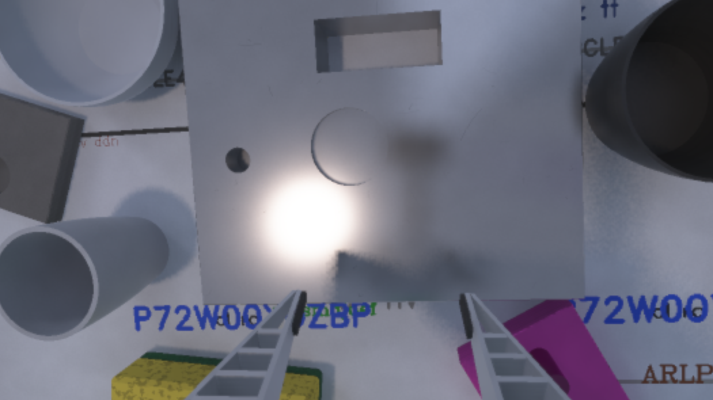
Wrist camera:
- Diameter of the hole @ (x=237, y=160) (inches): 0.5
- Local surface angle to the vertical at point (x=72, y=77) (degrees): 45
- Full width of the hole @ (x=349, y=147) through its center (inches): 1.4
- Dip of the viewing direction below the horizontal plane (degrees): 79
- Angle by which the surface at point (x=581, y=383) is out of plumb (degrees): 90
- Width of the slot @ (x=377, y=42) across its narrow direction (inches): 0.9
